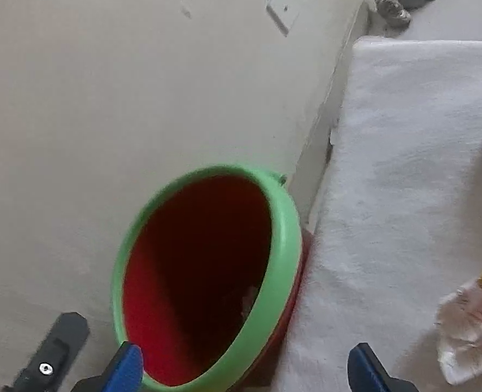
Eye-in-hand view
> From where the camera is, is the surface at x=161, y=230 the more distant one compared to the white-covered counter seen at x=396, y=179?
yes
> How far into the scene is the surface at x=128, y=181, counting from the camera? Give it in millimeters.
The surface at x=128, y=181 sits about 494 mm away.
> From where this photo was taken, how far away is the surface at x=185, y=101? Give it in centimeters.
The surface at x=185, y=101 sits about 55.2 cm away.
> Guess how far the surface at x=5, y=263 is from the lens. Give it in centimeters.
The camera is 36.2 cm from the surface at x=5, y=263.
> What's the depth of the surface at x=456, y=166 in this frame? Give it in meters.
Roughly 0.227 m.
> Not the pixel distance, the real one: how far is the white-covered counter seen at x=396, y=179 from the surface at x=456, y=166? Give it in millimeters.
Estimated: 53 mm.
